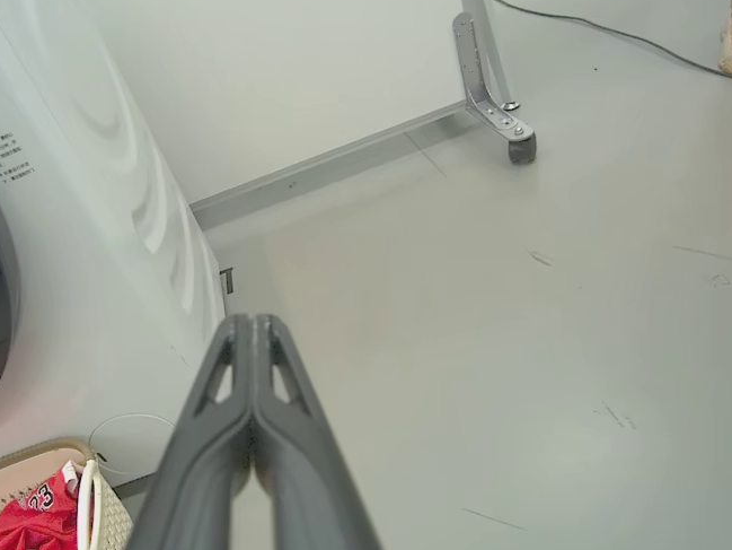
Find the depth of the surface at 529,68. Answer: about 1343 millimeters
Estimate the camera's range to the surface at 302,151. Answer: about 1081 millimeters
Compare the surface at 516,522 with the surface at 502,116: which one is closer to the camera? Answer: the surface at 516,522
If you stretched a string from the surface at 354,181 straight to the surface at 516,522, how long would it be? Answer: about 764 millimeters
What's the straight distance from the surface at 712,75 over to the surface at 695,119? Answer: about 150 millimeters
What's the 3D distance the surface at 529,68 to the surface at 302,151? Answer: about 569 millimeters
Find the distance between the surface at 695,119 and the camera. Answer: about 1014 millimeters
what depth is the surface at 712,75 at Answer: about 1106 millimeters
